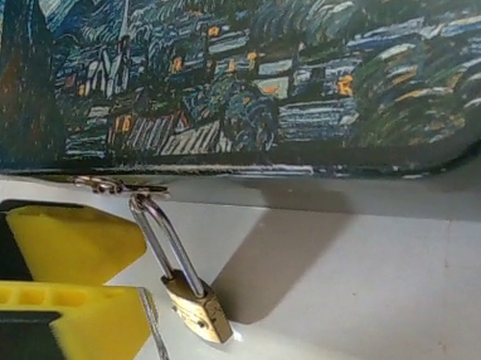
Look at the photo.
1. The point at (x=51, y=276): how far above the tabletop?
5.3 cm
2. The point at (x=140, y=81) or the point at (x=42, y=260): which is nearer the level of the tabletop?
The point at (x=42, y=260)
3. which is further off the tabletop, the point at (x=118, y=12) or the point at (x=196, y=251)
The point at (x=118, y=12)
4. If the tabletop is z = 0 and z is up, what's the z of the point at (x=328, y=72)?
8.6 cm
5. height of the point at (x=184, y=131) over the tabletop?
8.5 cm
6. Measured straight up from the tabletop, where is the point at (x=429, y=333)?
0.0 cm
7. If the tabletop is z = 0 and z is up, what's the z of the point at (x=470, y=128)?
8.6 cm
